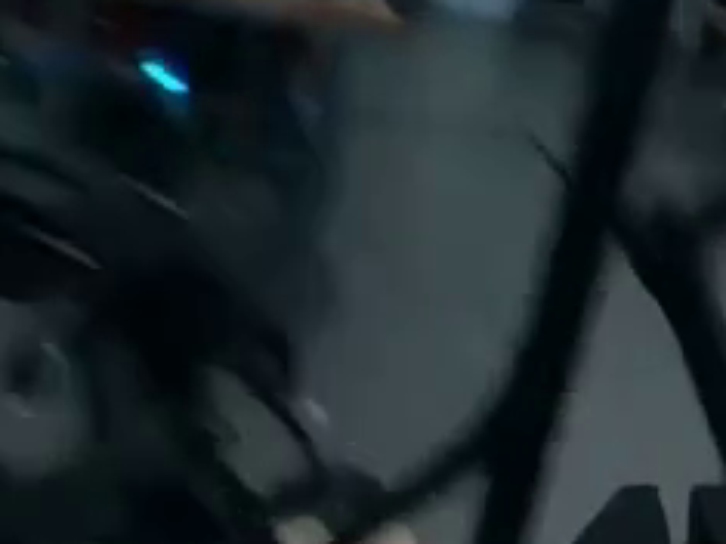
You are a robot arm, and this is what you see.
Prompt: Estimate the distance between the camera and the spot at pixel x=573, y=282.
A. 0.62 metres B. 1.31 metres
Response: A.

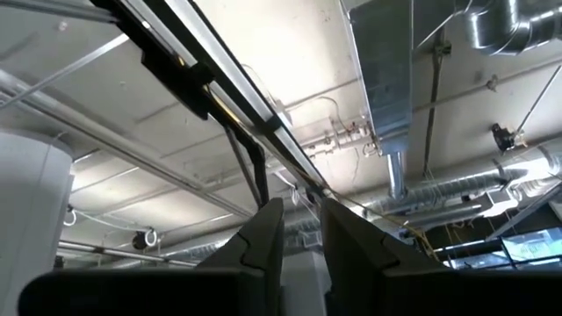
Prompt: Estimate the distance between the camera and the spot at pixel x=198, y=130.
A. 4.49 metres B. 6.82 metres C. 2.95 metres
Response: C.

